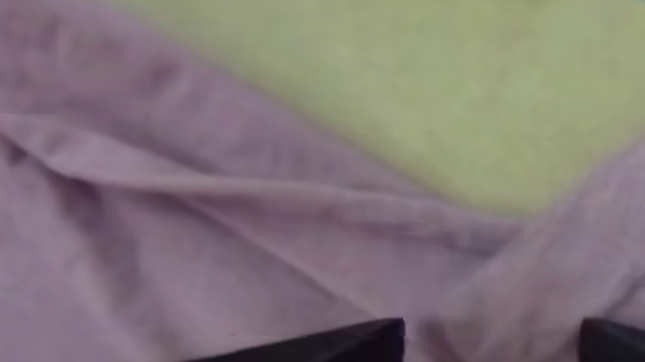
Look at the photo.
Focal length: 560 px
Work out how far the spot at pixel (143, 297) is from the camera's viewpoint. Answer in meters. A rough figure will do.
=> 0.15m
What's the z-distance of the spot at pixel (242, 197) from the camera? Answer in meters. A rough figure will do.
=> 0.14m
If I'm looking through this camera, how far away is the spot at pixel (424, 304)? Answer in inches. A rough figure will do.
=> 5in
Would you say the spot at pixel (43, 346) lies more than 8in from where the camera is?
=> no
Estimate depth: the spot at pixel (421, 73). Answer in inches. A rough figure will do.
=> 6in
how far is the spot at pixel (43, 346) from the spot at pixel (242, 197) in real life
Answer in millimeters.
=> 83mm
